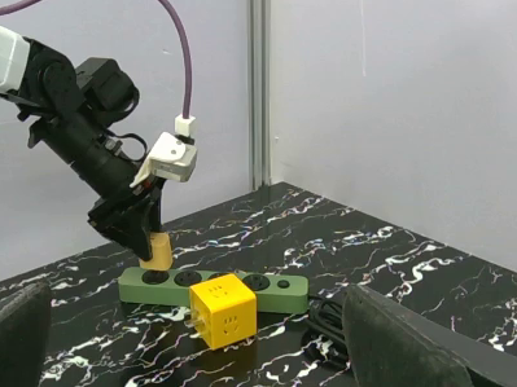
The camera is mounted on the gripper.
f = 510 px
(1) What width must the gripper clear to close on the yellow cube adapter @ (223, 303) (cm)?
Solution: I'd put it at 7.8 cm.
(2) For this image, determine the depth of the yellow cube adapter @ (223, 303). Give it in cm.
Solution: Estimated at 57.0 cm.
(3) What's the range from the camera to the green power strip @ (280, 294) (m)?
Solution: I'd estimate 0.631 m.
